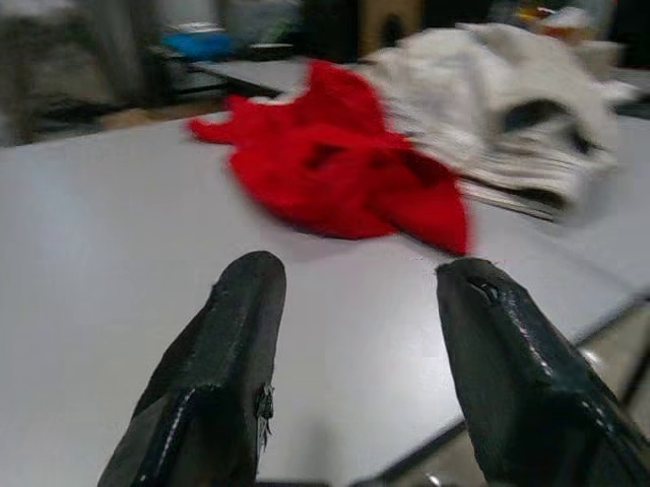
[INFO] depth to point [523, 353]: 6.2 cm.
[INFO] point [499, 108] distance from lens: 44.0 cm.
[INFO] point [536, 251] to point [521, 208] straight line: 6.7 cm.
[INFO] camera-to-point [521, 208] distance: 37.7 cm.
[INFO] point [241, 174] depth value: 45.8 cm.
